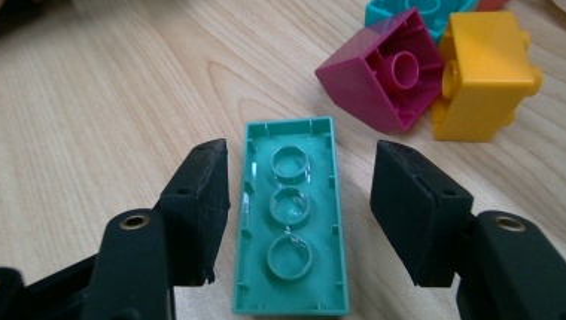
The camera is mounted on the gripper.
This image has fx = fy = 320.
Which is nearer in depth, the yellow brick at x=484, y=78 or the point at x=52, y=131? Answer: The yellow brick at x=484, y=78
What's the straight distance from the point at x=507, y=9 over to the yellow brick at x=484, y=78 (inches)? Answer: About 3.3 in
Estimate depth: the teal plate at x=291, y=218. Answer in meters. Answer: About 0.106 m
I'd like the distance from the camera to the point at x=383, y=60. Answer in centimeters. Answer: About 11.5 cm
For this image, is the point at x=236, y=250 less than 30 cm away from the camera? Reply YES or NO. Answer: YES
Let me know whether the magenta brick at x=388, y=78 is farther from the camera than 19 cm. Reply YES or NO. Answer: NO
